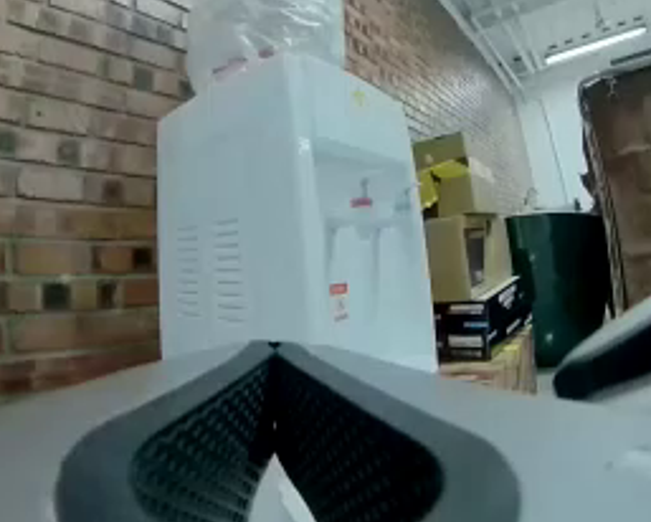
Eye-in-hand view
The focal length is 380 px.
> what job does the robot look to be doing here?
It looks like the gripper is approaching a water dispenser, maybe to work its tap, but the exact task isn't clear.
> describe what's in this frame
A white appliance with taps and a clear plastic bottle on top stands by a brick wall, with stacked boxes and a dark green bin-like container behind it and gripper fingers in the foreground.
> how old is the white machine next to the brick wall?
I can't tell its age from the photo.
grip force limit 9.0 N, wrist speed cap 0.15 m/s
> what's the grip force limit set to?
The grip force limit is 9.0 N.
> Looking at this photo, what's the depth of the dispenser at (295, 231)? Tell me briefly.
About 36.5 cm.
